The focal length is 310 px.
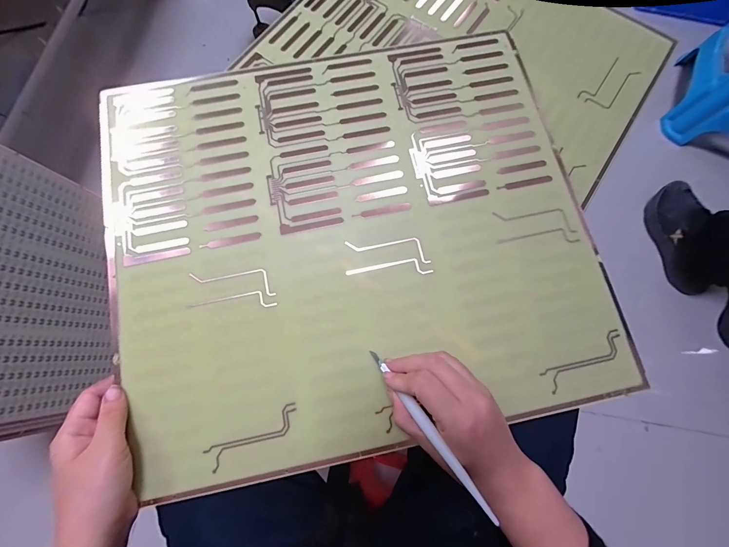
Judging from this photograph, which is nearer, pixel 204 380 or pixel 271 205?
pixel 204 380

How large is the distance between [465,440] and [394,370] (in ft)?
0.251

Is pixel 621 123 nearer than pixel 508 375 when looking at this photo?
No

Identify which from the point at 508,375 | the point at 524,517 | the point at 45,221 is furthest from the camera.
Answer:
the point at 45,221

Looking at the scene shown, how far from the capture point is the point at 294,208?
13.07 inches

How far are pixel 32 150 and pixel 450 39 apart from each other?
105.6 cm

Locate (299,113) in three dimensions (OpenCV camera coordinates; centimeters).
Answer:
(-7.3, -18.0, 35.5)

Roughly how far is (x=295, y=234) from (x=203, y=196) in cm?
11.0

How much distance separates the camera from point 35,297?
51.0cm

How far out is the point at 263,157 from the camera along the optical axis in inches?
13.51

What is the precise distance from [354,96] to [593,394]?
39.3cm

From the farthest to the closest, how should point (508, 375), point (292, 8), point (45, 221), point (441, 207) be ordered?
point (45, 221)
point (292, 8)
point (441, 207)
point (508, 375)

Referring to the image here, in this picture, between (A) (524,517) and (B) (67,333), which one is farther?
(B) (67,333)

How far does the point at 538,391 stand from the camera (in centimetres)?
29.2

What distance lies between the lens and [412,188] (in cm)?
33.6

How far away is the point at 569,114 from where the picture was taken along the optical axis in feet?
1.198

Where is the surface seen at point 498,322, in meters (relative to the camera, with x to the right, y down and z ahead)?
(0.130, 0.048, 0.306)

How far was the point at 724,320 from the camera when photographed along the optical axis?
773mm

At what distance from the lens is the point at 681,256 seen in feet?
2.636

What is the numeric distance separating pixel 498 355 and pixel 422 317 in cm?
7.9

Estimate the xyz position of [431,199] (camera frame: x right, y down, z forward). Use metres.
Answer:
(0.072, -0.079, 0.333)

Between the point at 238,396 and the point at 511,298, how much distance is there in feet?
0.917

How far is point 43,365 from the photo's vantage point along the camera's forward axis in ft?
1.683
